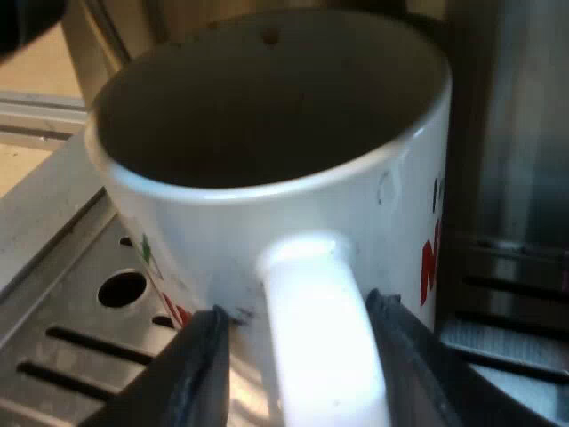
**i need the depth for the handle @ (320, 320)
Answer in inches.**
roughly 3.9 in

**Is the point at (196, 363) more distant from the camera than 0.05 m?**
yes

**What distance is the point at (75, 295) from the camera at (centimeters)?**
roughly 21.9 cm

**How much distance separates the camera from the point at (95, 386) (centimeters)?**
roughly 18.4 cm

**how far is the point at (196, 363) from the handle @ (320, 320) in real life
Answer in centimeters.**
roughly 2.4 cm

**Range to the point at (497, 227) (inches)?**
roughly 8.0 in

